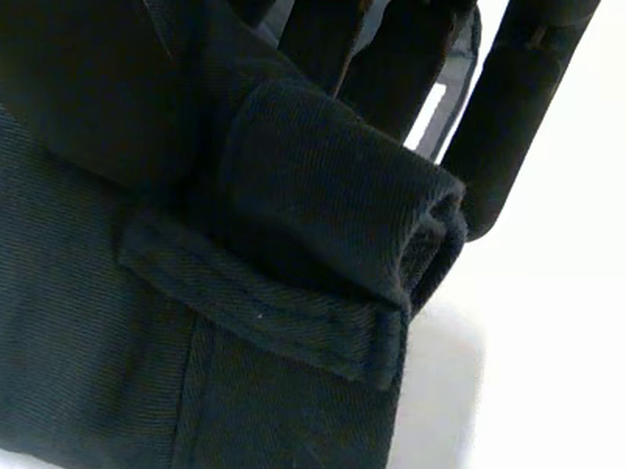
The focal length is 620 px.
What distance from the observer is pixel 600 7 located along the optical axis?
1.740 ft

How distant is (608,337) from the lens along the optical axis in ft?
0.730

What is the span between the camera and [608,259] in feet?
0.831

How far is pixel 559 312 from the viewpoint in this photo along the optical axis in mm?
227

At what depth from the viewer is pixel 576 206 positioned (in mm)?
280

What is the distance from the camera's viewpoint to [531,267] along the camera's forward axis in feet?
0.796

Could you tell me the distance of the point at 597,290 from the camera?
0.783ft

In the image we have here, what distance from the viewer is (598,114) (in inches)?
14.11

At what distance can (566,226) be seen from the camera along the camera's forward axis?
26.6 centimetres
